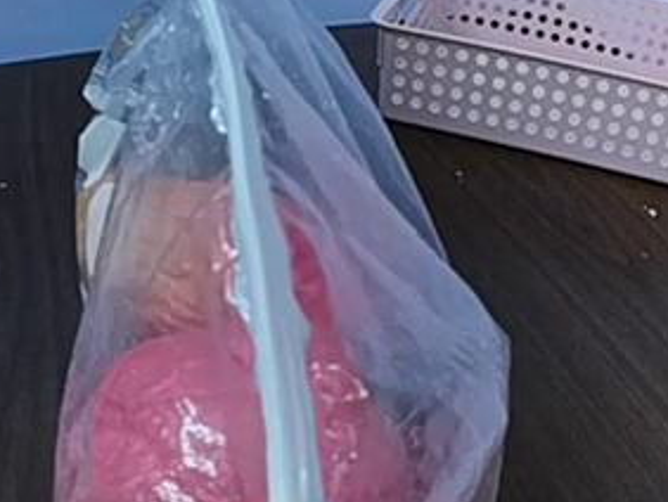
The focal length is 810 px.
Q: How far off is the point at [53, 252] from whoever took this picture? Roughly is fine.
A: Depth: 46 cm.
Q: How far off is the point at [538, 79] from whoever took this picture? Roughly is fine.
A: Depth: 55 cm.
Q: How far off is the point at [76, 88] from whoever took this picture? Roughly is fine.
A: Depth: 63 cm.
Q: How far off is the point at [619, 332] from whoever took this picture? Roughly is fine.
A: Depth: 44 cm.
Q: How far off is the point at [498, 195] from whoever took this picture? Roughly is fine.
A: Depth: 54 cm.
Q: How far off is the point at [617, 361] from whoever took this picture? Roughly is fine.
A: Depth: 42 cm.
